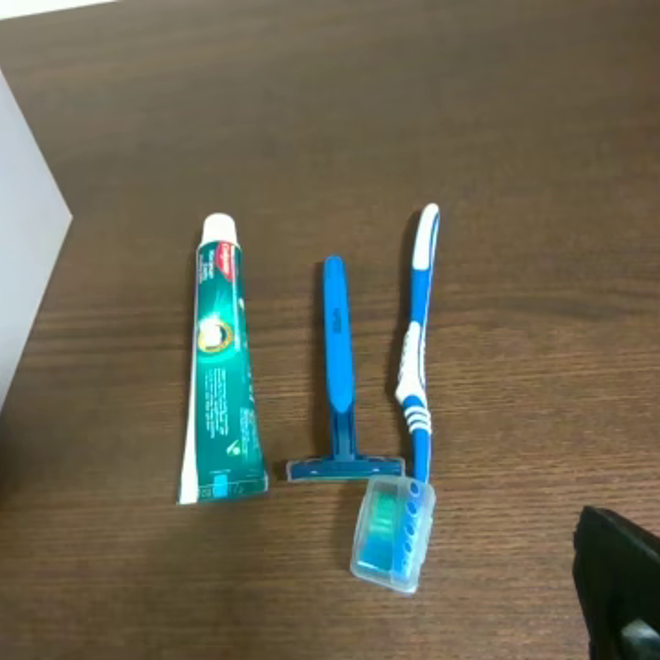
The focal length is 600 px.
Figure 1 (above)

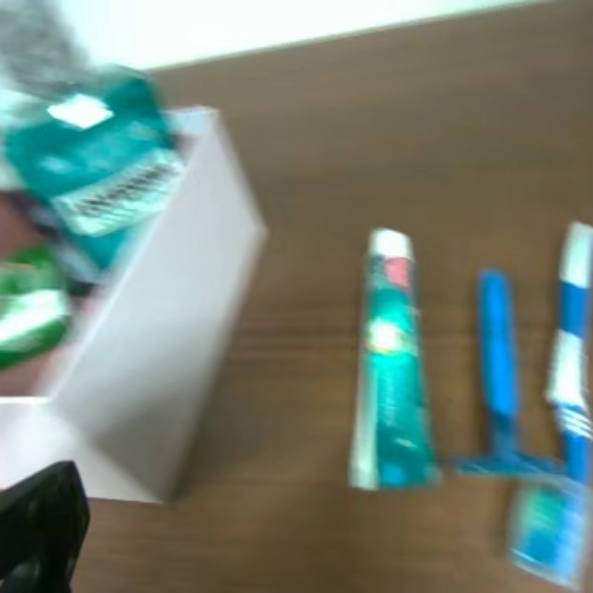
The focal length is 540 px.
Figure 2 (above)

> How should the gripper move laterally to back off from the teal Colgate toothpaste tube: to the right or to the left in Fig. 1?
Right
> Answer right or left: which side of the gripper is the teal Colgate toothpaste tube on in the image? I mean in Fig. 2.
Right
